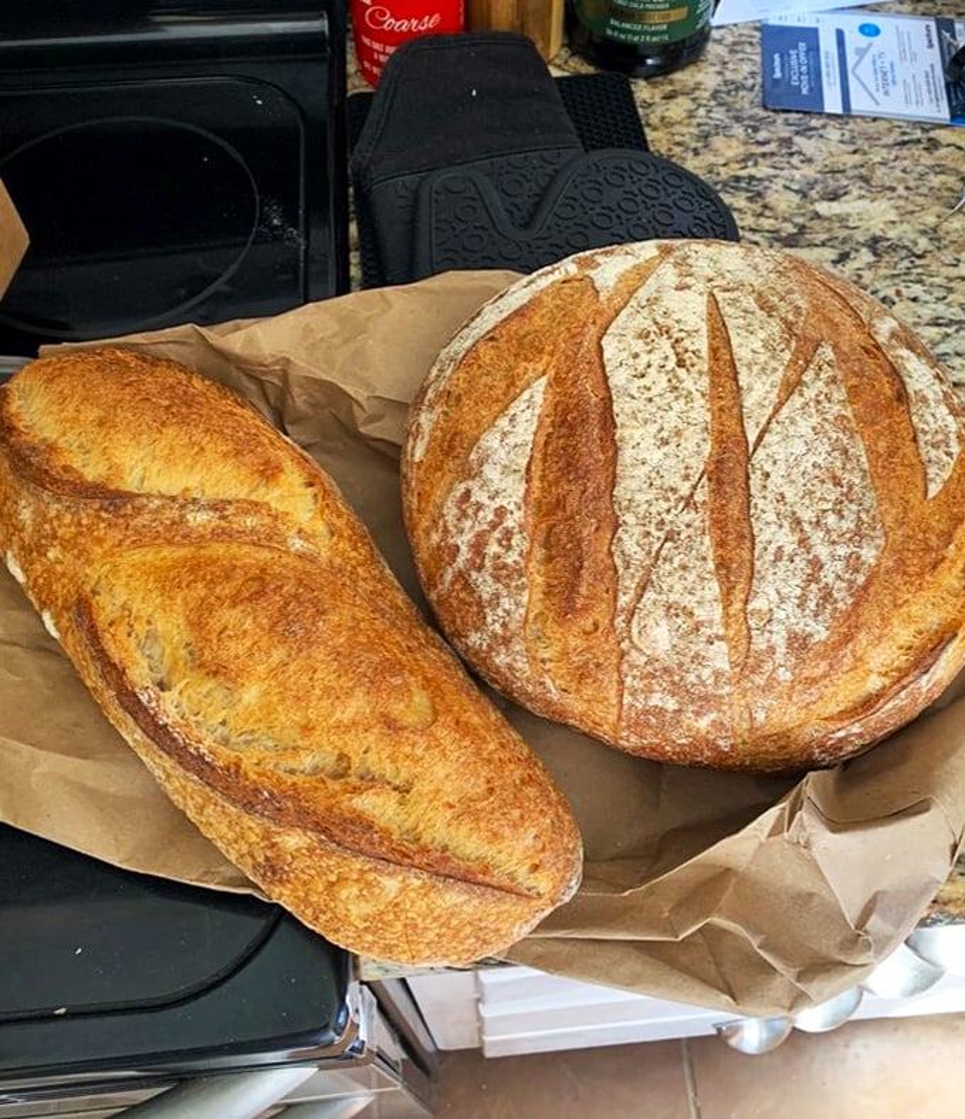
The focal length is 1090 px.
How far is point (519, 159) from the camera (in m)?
0.908
